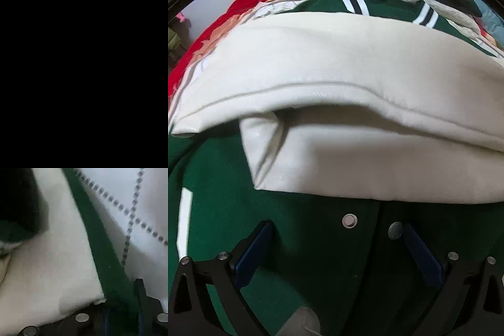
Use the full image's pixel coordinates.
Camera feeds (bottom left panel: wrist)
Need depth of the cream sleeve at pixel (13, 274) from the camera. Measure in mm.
about 107 millimeters

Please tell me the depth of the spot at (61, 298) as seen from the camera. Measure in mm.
about 95 millimeters

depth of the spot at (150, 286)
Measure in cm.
about 10.3 centimeters

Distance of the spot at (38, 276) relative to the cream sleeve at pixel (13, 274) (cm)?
about 2.0 centimeters

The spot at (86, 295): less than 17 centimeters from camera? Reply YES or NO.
YES

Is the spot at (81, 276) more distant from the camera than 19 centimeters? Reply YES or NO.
NO

